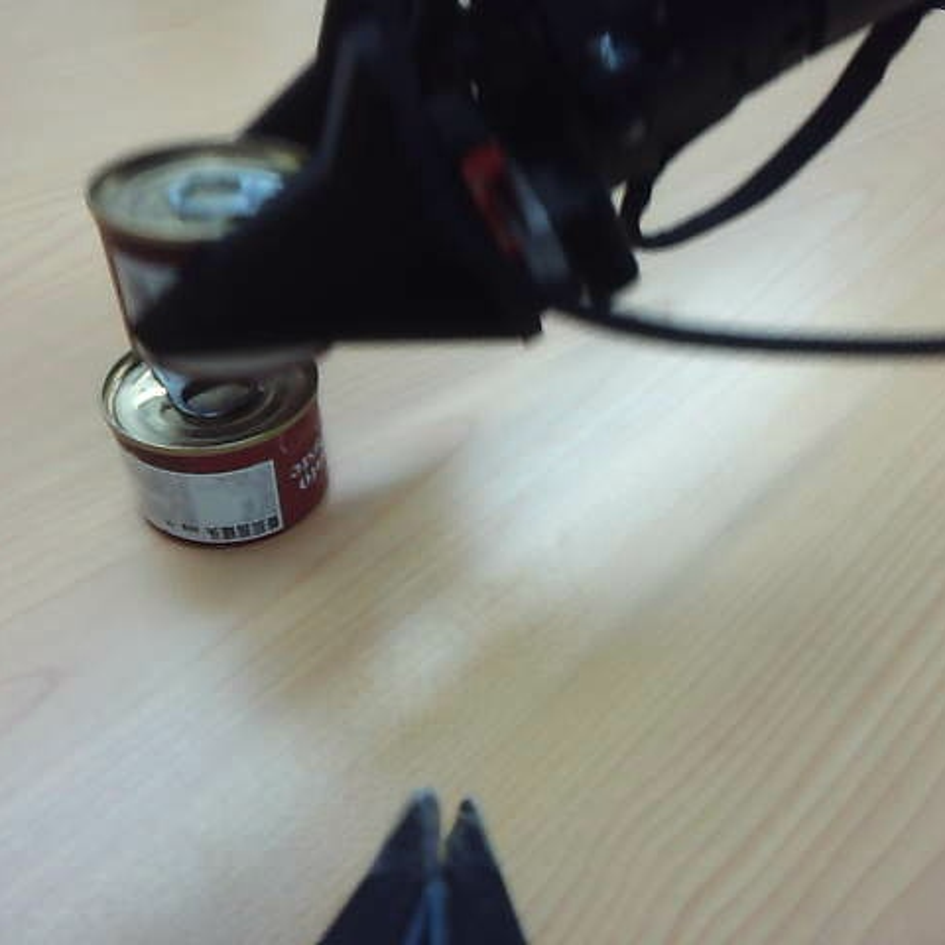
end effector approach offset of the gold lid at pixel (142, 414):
142 mm.
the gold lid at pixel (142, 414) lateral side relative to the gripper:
Left.
